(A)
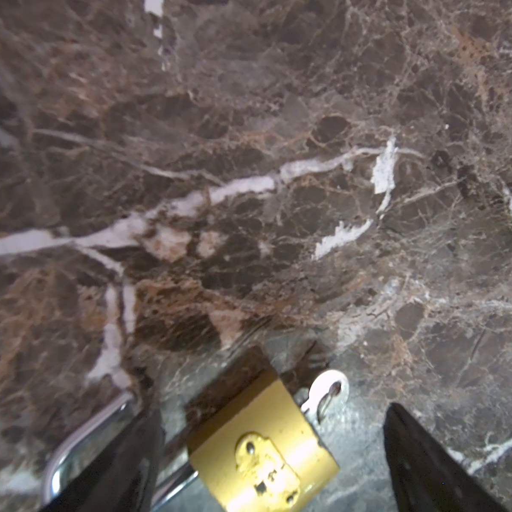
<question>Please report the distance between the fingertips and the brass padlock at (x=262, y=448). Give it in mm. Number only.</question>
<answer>13</answer>
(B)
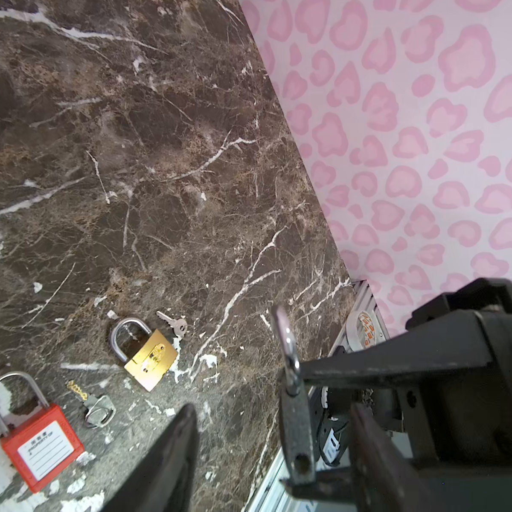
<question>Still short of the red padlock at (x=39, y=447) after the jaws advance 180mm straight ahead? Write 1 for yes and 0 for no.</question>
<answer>0</answer>
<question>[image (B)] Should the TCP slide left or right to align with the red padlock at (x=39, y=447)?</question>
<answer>left</answer>
